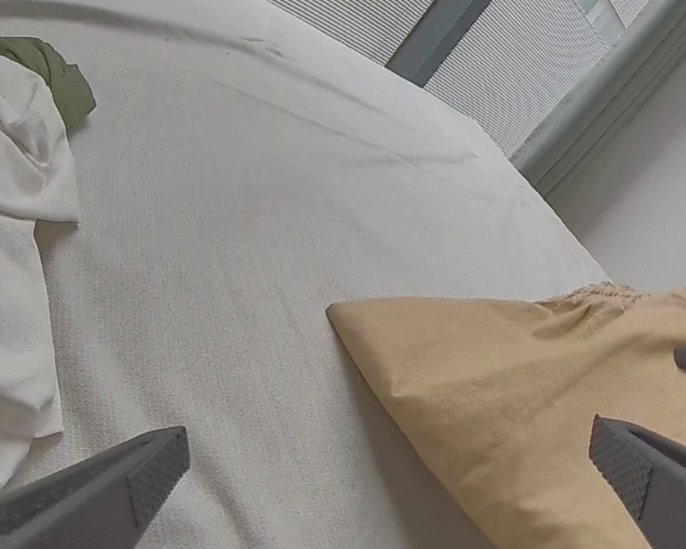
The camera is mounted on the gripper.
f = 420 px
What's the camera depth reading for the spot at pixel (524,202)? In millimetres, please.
994 mm

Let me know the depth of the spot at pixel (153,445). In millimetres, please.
89 mm

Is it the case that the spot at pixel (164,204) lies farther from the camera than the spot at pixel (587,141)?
No

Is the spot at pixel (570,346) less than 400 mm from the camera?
Yes

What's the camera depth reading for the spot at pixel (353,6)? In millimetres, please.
1159 mm

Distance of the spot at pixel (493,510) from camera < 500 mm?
Yes

